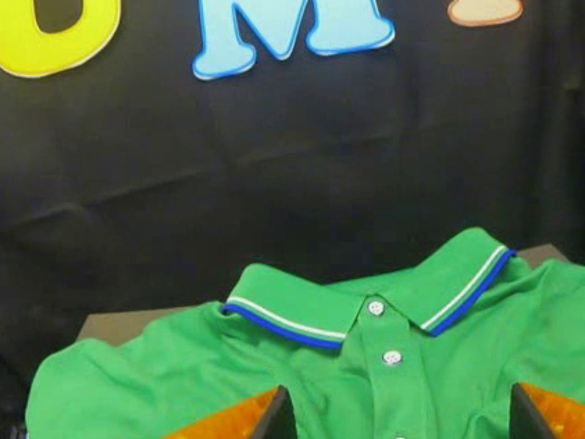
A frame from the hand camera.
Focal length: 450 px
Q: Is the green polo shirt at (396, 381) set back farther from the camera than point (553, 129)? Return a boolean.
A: False
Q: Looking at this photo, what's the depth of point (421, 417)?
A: Approx. 6.6 in.
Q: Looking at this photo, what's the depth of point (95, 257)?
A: Approx. 31.4 in.
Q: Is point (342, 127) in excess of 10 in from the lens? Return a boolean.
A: True
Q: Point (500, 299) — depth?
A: Approx. 8.9 in.
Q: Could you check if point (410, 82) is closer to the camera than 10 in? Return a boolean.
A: False
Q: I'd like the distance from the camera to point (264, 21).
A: Approx. 27.9 in.
